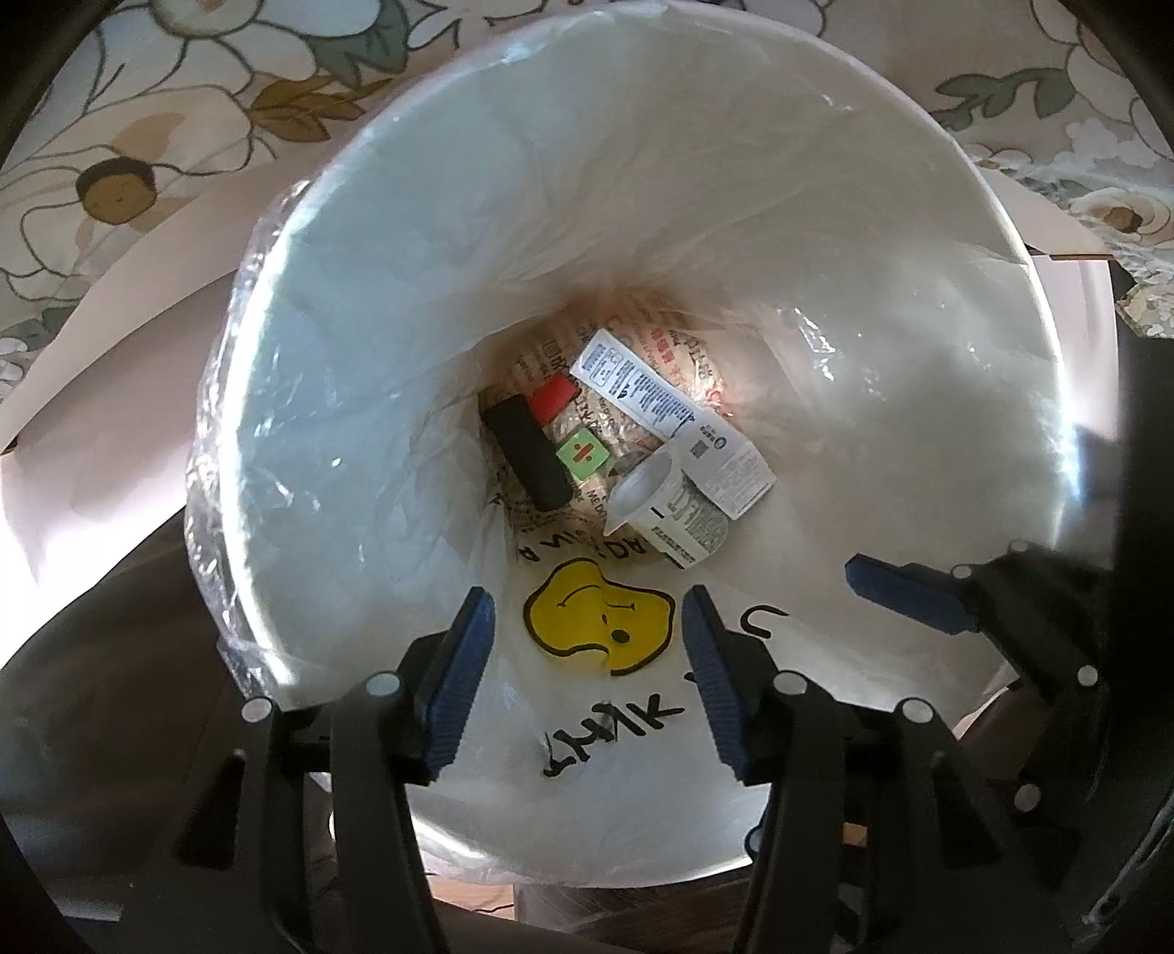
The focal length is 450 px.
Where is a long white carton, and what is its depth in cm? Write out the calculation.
Position in the image: (671, 419)
Opposite edges: (588, 342), (760, 497)
Span in the image = √((760 − 588)² + (497 − 342)²) = 232 px
Physical span ≈ 15.3 cm
Distance = focal length × physical span / span in the image = 450 × 15.3 / 232 = 29.7 cm
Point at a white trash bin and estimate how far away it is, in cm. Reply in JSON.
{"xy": [976, 412], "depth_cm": 11.9}
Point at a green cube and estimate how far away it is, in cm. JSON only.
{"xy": [581, 456], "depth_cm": 33.0}
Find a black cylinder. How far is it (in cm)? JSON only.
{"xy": [526, 459], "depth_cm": 31.8}
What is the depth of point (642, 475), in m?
0.299
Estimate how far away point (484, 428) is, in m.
0.299
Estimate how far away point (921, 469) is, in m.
0.157
